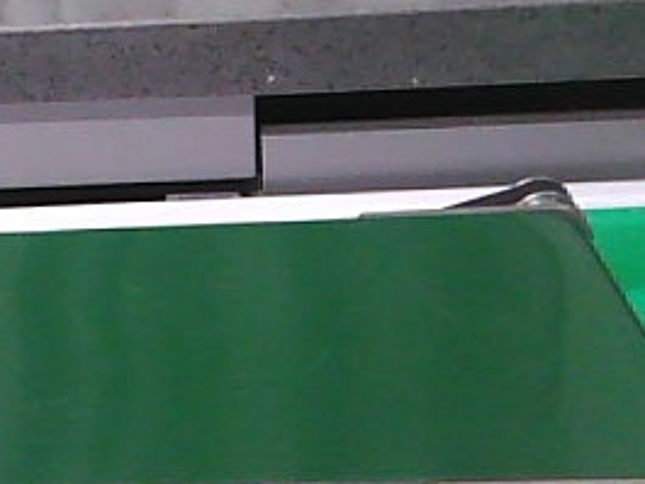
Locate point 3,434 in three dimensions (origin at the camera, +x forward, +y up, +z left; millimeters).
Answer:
(313, -52, 85)

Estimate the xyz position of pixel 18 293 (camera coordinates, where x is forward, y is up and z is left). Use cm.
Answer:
(38.1, -1.7, 9.9)

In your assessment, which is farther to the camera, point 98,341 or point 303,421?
point 98,341

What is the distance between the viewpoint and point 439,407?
1.073 feet

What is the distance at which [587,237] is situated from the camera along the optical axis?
0.417 meters

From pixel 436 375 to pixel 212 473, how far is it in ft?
0.244

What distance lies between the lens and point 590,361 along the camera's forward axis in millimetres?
349

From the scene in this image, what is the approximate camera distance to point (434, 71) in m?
0.585

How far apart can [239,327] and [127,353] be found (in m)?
0.036

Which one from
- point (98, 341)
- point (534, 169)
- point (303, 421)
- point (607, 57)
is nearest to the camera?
point (303, 421)

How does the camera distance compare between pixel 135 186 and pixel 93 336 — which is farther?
pixel 135 186

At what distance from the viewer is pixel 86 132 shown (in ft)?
1.964

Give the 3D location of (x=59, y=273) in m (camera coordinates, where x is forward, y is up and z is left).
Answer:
(0.393, -0.011, 0.088)

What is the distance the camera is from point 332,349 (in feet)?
1.160

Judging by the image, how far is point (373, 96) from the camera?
2.008ft

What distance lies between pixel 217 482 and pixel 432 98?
35.6 centimetres

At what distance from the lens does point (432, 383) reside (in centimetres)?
33.8

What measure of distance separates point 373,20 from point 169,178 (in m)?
0.132

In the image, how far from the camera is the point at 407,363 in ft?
1.139

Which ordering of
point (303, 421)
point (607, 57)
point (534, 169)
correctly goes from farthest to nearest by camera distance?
point (534, 169) > point (607, 57) > point (303, 421)

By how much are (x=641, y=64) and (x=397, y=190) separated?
12.8cm
